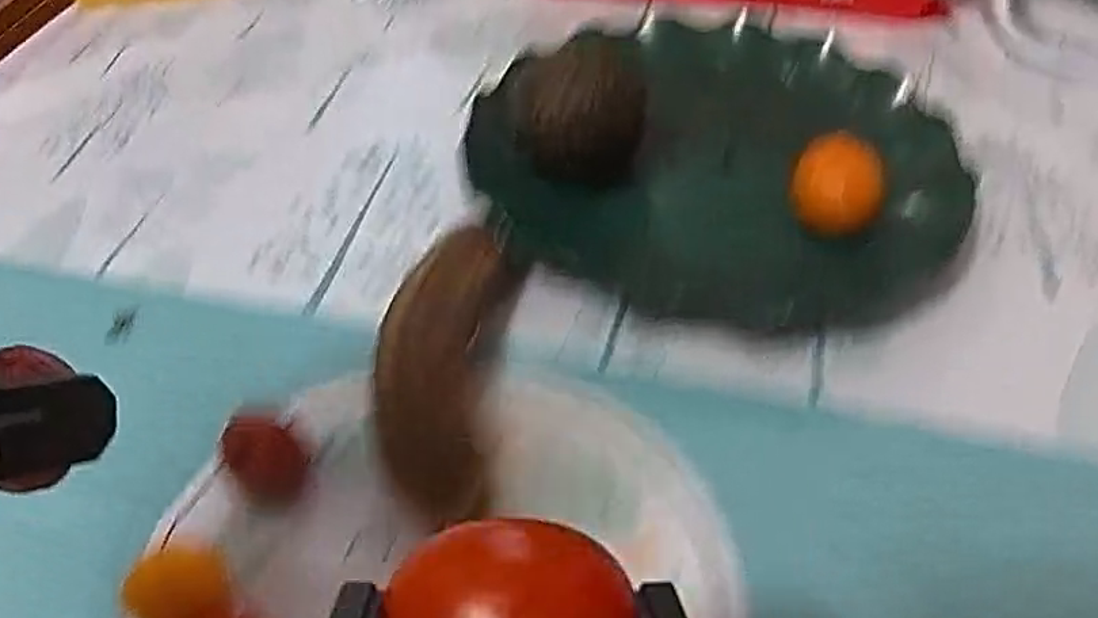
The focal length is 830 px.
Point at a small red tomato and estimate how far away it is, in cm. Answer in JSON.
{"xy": [266, 457], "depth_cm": 26.9}
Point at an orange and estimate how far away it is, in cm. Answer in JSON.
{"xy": [838, 187], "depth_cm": 32.0}
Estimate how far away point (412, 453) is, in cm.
26.1
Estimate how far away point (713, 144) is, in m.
0.385
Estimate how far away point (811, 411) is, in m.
0.290
